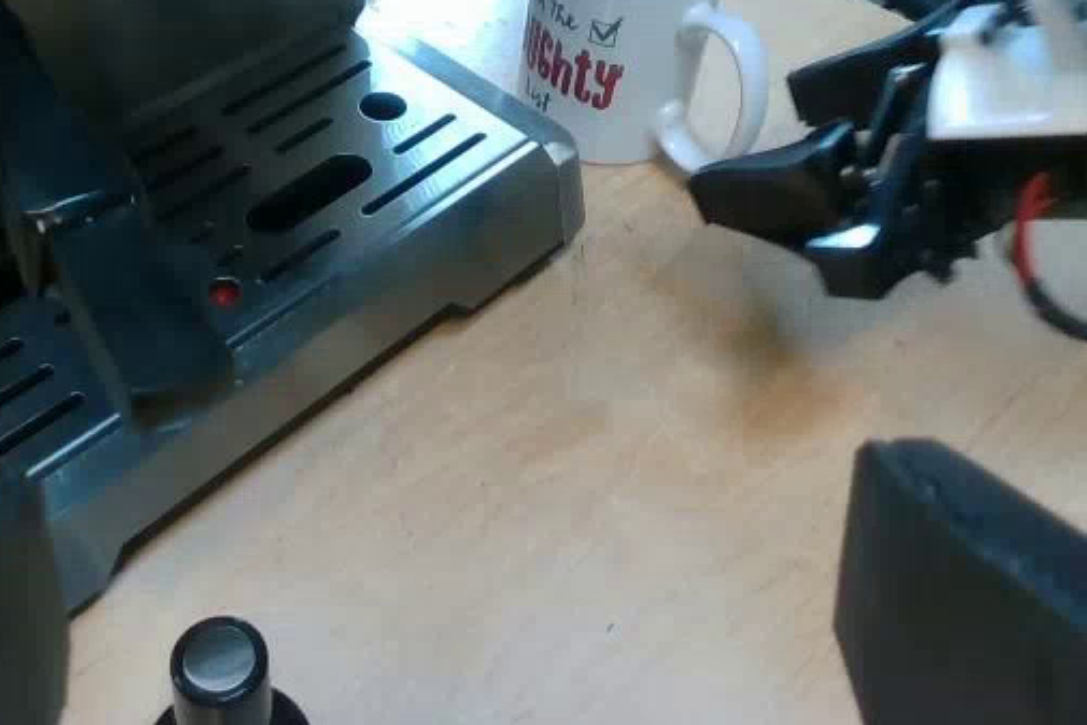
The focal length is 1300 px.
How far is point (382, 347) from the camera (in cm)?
46.1
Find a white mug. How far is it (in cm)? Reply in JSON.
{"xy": [625, 24], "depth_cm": 52.8}
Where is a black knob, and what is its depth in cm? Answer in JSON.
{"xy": [218, 670], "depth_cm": 32.6}
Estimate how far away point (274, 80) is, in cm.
51.8
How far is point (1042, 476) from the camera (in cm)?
47.4
